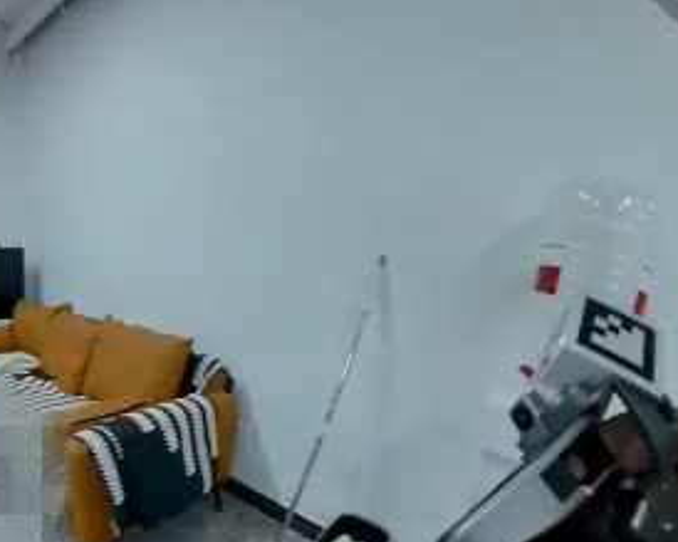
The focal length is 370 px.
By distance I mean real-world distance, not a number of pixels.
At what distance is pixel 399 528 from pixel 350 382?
0.52 meters

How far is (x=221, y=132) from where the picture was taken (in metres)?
1.43

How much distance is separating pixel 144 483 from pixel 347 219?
3.280 feet

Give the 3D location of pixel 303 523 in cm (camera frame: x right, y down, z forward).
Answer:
(-8.4, 94.8, 123.1)

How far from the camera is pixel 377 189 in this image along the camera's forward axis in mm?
1181

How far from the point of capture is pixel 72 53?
6.291 feet

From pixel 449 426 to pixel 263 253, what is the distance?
82.1cm

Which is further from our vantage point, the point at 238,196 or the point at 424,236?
the point at 238,196

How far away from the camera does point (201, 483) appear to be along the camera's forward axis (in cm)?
105.0

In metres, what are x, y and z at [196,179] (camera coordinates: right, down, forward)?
(-0.542, -0.389, 1.475)

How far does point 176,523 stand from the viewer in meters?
1.12

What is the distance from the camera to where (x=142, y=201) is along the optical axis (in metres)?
1.62

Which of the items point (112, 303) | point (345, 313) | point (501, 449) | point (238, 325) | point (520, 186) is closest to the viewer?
point (501, 449)

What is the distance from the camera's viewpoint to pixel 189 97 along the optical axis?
1.50m

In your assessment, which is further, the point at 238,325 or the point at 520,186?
the point at 238,325

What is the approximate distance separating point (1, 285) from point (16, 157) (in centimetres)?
116.9

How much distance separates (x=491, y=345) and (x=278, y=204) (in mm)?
788

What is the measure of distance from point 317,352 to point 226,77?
108.7 centimetres

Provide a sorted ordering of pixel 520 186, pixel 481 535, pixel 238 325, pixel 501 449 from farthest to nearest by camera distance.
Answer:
pixel 238 325, pixel 520 186, pixel 501 449, pixel 481 535

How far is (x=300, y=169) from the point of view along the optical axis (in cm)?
128.6

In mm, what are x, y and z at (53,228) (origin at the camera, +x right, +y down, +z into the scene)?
(-1771, -389, 2020)

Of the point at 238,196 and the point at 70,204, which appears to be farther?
the point at 70,204

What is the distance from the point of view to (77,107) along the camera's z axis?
188.1 centimetres
